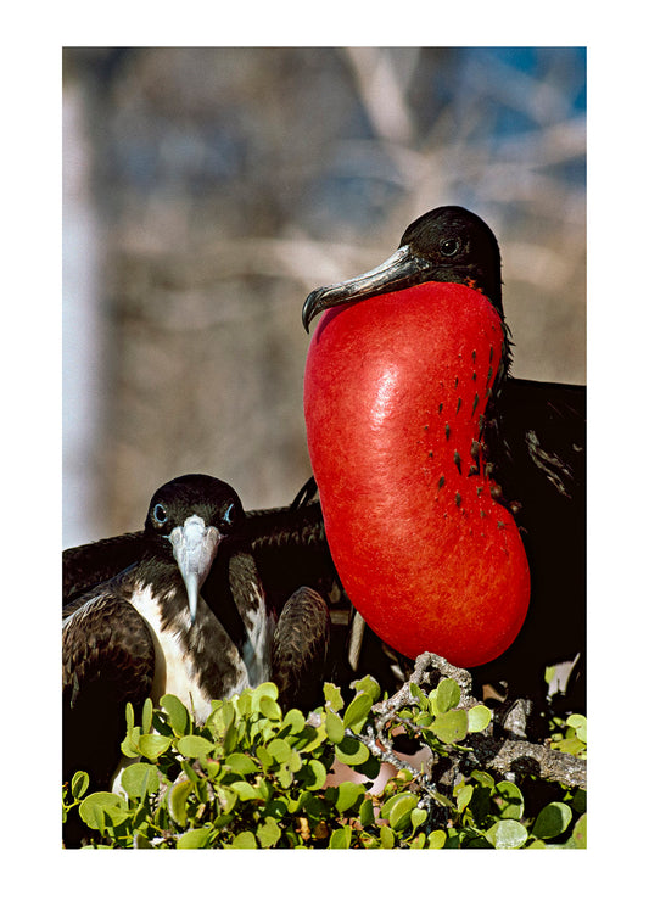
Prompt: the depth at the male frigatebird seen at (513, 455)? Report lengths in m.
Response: 1.239 metres

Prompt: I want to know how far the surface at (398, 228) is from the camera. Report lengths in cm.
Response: 127.0 centimetres

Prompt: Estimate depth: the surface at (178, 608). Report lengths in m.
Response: 1.229 metres

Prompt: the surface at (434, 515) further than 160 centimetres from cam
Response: no

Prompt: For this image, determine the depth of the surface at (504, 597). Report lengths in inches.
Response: 47.8 inches

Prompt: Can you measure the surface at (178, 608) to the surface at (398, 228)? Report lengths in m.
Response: 0.373 metres

